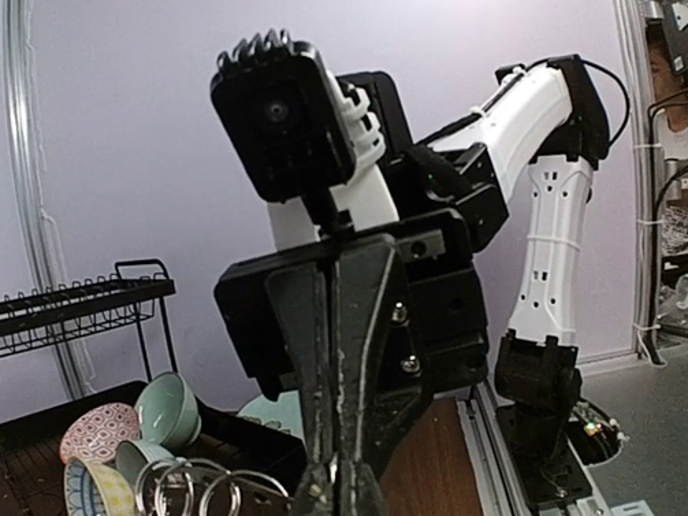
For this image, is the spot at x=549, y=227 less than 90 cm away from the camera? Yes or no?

yes

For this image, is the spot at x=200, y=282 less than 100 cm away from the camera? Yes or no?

yes

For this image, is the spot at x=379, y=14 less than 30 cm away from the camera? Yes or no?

no

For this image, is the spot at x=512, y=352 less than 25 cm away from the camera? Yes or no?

no

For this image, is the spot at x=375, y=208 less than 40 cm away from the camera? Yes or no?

yes

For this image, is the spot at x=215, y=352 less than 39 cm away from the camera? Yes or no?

no

